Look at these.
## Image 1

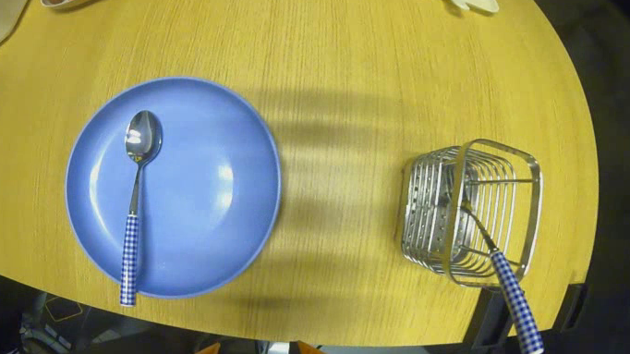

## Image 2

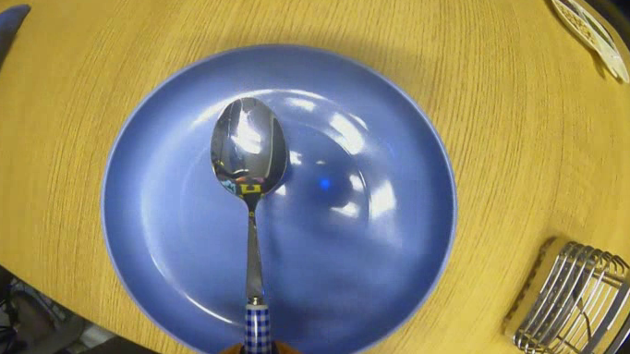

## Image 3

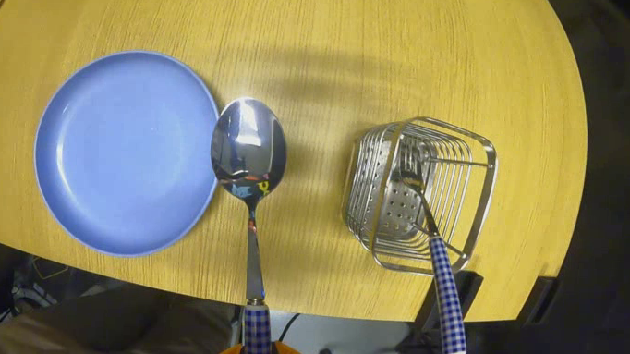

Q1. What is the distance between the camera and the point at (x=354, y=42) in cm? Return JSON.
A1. {"answer_cm": 27.3}

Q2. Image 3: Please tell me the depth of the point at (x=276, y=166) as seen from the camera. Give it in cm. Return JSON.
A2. {"answer_cm": 16.1}

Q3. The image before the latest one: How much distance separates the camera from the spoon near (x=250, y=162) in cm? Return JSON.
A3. {"answer_cm": 15.2}

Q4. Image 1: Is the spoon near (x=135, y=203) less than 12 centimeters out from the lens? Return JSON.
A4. {"answer": false}

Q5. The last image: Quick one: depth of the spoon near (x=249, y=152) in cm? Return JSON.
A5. {"answer_cm": 15.6}

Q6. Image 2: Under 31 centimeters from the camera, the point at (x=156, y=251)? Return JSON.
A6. {"answer": true}

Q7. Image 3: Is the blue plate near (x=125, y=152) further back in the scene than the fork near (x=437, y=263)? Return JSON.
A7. {"answer": true}

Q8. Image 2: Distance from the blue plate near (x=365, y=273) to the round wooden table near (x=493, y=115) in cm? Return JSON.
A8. {"answer_cm": 15.9}

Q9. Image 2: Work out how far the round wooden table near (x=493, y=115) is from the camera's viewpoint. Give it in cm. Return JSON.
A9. {"answer_cm": 19.2}

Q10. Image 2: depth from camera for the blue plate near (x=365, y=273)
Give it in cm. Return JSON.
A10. {"answer_cm": 17.1}

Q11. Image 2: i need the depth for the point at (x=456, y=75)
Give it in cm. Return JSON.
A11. {"answer_cm": 19.2}

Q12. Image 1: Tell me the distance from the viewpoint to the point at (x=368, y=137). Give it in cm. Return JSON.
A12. {"answer_cm": 28.1}

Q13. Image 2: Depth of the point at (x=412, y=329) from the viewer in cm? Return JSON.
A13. {"answer_cm": 17.9}

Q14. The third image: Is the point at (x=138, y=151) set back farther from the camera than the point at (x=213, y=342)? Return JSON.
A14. {"answer": false}

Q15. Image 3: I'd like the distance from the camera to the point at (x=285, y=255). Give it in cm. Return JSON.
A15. {"answer_cm": 27.3}

